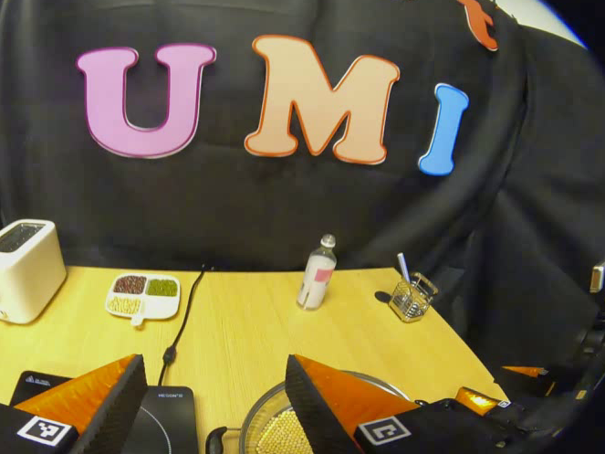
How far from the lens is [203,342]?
0.483m

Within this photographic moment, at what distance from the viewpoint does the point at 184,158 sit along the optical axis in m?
0.560

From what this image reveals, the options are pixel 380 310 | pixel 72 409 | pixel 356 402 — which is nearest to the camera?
pixel 72 409

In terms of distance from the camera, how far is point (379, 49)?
0.570 meters

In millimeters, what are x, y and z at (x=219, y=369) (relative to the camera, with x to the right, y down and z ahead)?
(-125, 277, 429)

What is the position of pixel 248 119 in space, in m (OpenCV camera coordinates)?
(-0.099, -0.254, 0.561)

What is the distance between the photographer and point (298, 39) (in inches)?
19.68

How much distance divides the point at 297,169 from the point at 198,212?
9.96 inches

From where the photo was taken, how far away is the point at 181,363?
418mm

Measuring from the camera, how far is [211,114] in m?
0.532

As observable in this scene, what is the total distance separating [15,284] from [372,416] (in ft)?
1.842

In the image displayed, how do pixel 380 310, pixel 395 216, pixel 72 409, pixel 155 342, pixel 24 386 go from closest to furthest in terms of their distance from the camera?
pixel 72 409
pixel 24 386
pixel 155 342
pixel 380 310
pixel 395 216

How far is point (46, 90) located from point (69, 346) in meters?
0.614

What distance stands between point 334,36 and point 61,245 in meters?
0.883

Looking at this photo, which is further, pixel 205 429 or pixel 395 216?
pixel 395 216

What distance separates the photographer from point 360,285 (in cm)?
79.3

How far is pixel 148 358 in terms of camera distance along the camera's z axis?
403 millimetres

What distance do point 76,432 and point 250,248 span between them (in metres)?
0.675

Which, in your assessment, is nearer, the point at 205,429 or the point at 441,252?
the point at 205,429

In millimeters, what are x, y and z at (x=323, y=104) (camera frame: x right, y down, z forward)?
(61, -296, 585)

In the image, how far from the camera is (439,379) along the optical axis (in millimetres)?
480

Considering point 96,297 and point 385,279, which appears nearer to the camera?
point 96,297

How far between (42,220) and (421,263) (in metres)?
1.112
